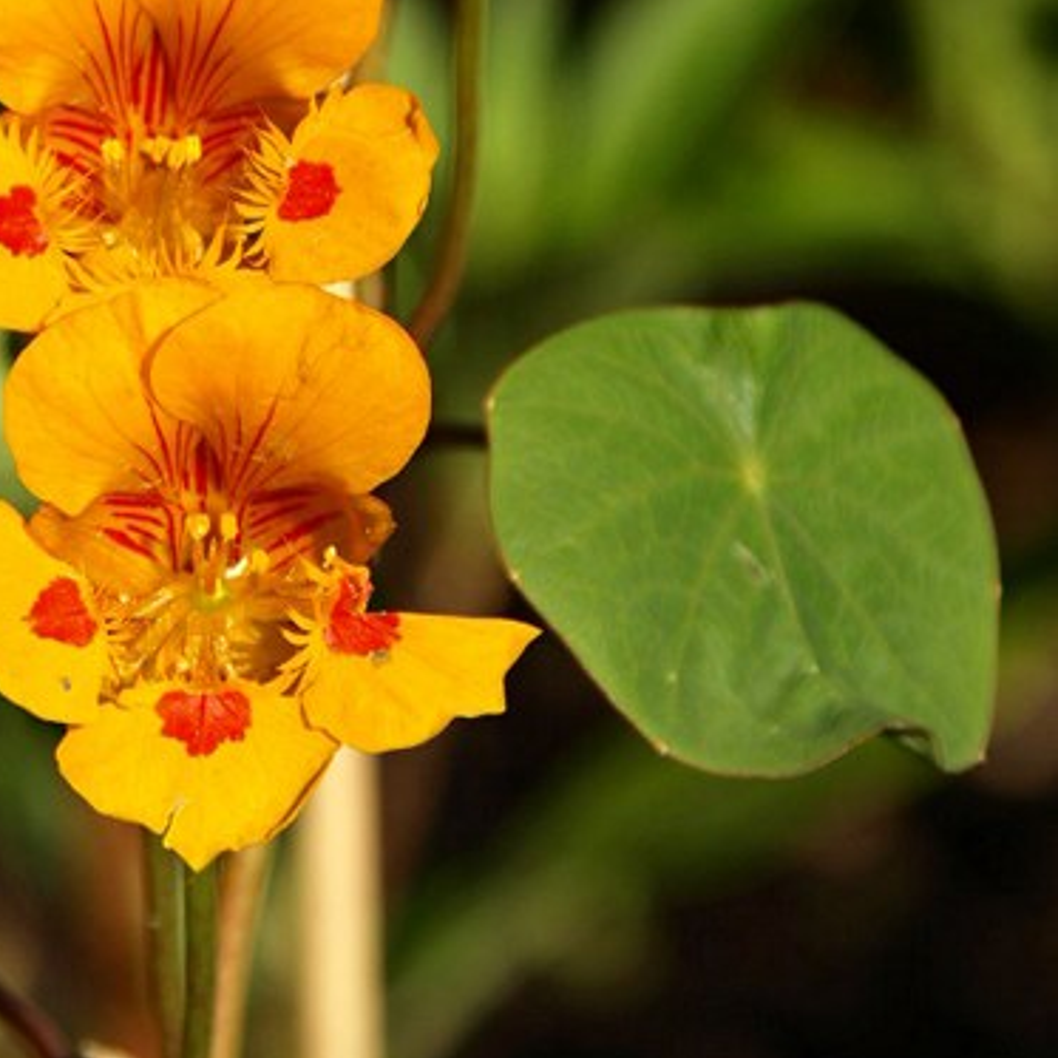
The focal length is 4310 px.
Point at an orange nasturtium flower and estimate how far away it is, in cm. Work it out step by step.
Pixel: (214, 554)
Opposite edges: (180, 282), (248, 843)
Span in pixels = √((248 - 180)² + (843 - 282)²) = 565 px
Actual span ≈ 5.0 cm
Depth = focal length · actual span / span in pixels = 4310 · 5.0 / 565 = 38.1 cm
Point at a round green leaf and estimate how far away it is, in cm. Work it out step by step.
Pixel: (753, 537)
Opposite edges: (520, 361), (991, 707)
Span in pixels = √((991 - 520)² + (707 - 361)²) = 584 px
Actual span ≈ 5.5 cm
Depth = focal length · actual span / span in pixels = 4310 · 5.5 / 584 = 40.6 cm
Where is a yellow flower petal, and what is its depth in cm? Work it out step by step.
Pixel: (296, 387)
Opposite edges: (160, 347), (426, 421)
Span in pixels = √((426 - 160)² + (421 - 347)²) = 276 px
Actual span ≈ 2.4 cm
Depth = focal length · actual span / span in pixels = 4310 · 2.4 / 276 = 37.5 cm
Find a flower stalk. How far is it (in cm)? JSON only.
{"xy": [466, 97], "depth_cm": 41.0}
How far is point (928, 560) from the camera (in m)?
0.412
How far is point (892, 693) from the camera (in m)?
0.402
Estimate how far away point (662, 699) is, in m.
0.391
